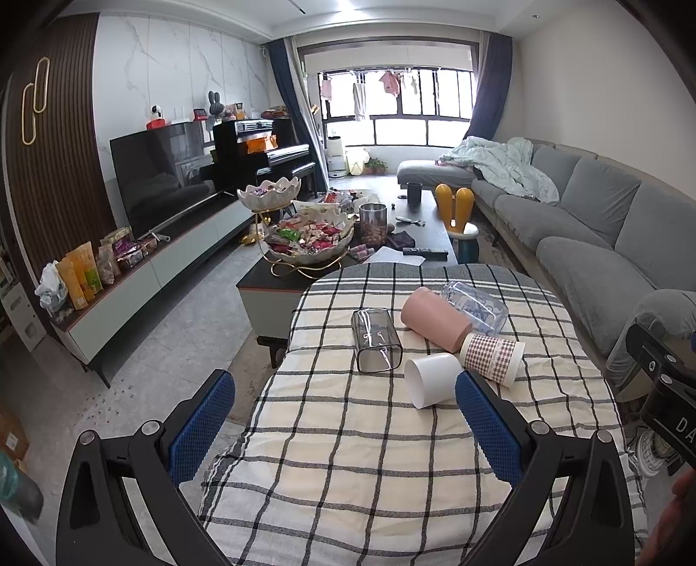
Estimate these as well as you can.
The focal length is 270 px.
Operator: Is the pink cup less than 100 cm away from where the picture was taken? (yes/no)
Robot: Yes
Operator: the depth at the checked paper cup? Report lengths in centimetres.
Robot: 32.7
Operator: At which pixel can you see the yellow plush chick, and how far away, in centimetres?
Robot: Not in this picture
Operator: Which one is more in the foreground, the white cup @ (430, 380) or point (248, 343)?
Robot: white cup @ (430, 380)
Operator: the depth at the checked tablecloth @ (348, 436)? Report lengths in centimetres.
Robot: 31.1
